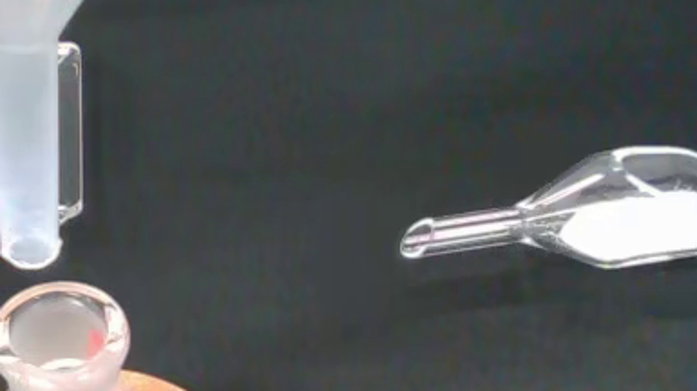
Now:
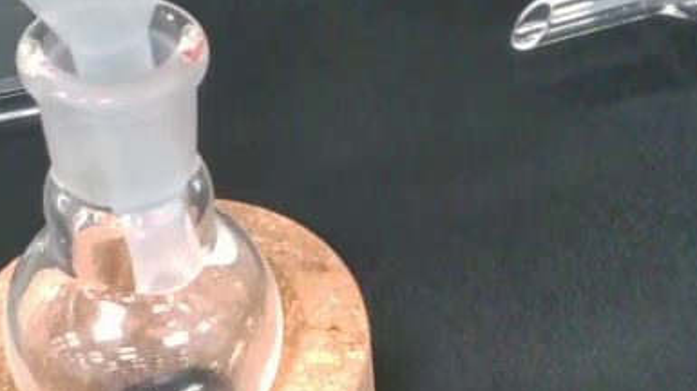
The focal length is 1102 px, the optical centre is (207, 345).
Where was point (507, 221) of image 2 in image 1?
out of view
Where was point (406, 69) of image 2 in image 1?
[316, 250]
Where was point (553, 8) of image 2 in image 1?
[433, 229]
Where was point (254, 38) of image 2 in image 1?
[198, 198]
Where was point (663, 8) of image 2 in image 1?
[522, 238]
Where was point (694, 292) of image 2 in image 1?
out of view
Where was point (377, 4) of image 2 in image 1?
[302, 183]
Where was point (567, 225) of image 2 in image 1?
out of view
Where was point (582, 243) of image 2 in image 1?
out of view
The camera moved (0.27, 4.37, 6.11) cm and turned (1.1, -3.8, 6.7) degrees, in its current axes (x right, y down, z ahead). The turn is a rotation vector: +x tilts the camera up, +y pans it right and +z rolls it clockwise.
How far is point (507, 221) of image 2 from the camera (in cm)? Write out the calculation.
Same point in image 1: out of view, so can't triangulate
Estimated depth ≈ 24.9 cm
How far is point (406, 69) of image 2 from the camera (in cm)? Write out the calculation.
Same point in image 1: (316, 250)
Lens distortion: small
Corrected for the turn = (316, 250) rotated by (-1.1, 3.8, -6.7) degrees = (379, 254)
Disparity in y = 254 - 69 = 185 px
Pixels from centre = 254 - 345 = -91 px
Depth = (focal length * move down - pixels from centre * move ahead) / disparity = (1102 * 4.37 - (-91) * 6.11) / 185 = (4815.74 - (-556.01)) / 185 = 5371.75 / 185 = 29.0 cm
